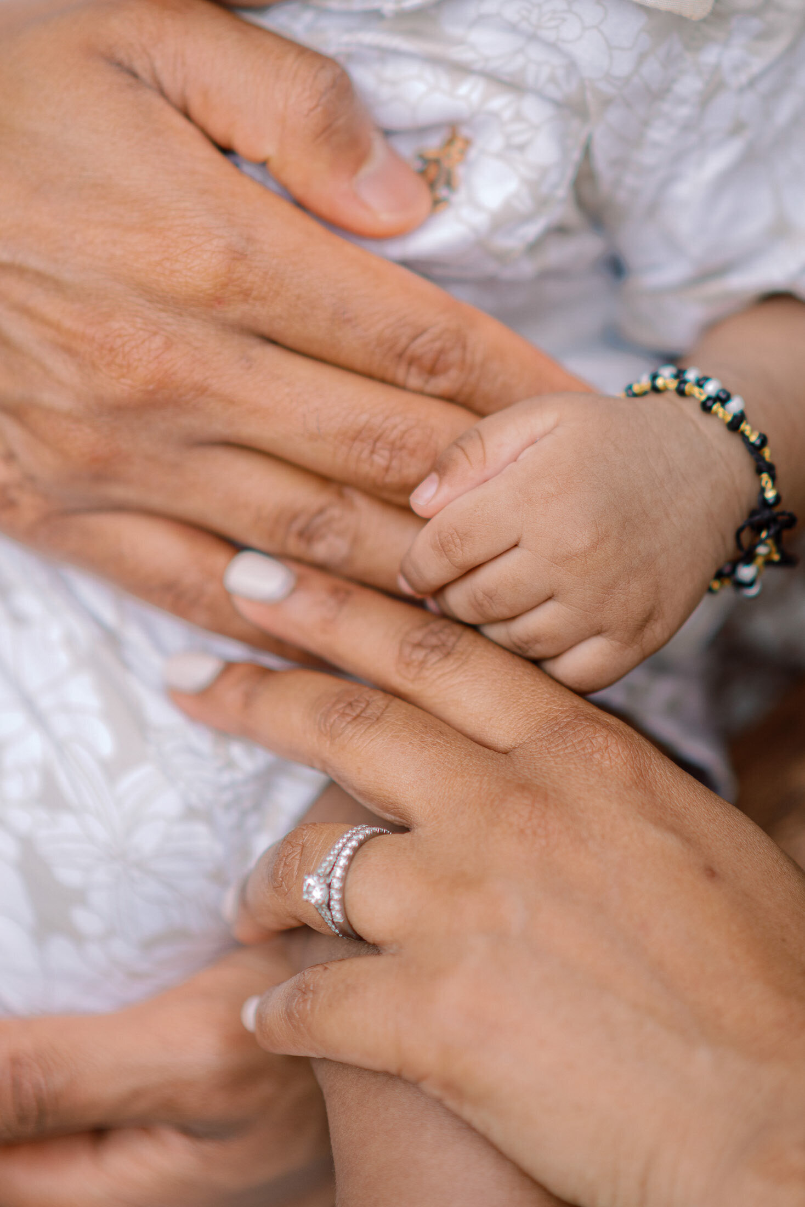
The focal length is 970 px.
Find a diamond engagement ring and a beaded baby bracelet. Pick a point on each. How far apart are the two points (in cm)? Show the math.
Diamond engagement ring: pixel (335, 878), depth ~ 17.4 cm
Beaded baby bracelet: pixel (764, 466), depth ~ 20.8 cm
Offset across the image ~ 11.9 cm
Depth offset = 20.8 - 17.4 = 3.4 cm
Straight-line distance = sqrt(offset across the image**2 + depth offset**2) = sqrt(11.9**2 + 3.4**2) = 12.4 cm
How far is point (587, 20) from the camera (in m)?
0.20
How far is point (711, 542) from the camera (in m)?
0.20
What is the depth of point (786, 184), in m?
0.22
